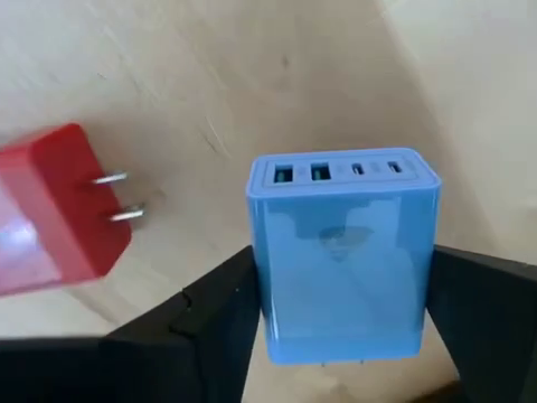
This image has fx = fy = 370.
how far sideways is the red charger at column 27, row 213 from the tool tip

About 8.9 cm left, I think.

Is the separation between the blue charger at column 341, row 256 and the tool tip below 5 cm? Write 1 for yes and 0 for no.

1

